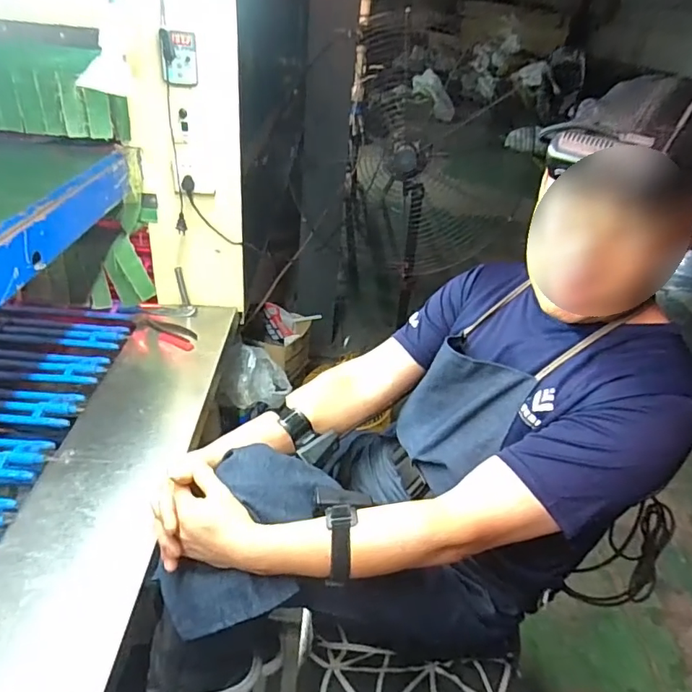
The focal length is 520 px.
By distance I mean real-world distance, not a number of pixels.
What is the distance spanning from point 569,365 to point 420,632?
41.1cm

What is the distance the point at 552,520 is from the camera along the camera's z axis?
0.565 meters

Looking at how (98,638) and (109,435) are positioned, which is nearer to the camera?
(98,638)

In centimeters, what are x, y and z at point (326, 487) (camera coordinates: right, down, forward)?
(-2.4, 17.7, 64.6)

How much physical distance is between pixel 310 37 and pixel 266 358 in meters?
1.110

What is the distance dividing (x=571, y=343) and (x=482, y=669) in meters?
0.493

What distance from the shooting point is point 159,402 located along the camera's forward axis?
109.1cm

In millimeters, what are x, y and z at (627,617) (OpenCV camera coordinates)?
(852, 823, 1568)

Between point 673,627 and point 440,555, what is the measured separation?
5.007 feet

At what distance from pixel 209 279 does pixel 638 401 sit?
1.052m

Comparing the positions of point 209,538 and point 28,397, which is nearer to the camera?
point 209,538

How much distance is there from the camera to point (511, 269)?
2.567 feet

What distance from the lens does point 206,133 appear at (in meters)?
1.151

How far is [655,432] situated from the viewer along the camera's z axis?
556 mm

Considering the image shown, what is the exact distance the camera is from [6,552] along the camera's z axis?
76.6 cm

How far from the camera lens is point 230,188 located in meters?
1.217

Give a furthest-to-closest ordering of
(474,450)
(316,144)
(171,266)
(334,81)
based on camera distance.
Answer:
1. (316,144)
2. (334,81)
3. (171,266)
4. (474,450)

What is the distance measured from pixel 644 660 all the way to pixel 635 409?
52.02 inches

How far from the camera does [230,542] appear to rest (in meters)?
0.572

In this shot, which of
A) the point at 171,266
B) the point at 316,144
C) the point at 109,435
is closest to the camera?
the point at 109,435

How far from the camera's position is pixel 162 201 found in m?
1.225

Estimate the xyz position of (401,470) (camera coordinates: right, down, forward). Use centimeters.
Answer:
(8.2, 18.5, 77.0)

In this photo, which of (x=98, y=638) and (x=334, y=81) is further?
(x=334, y=81)
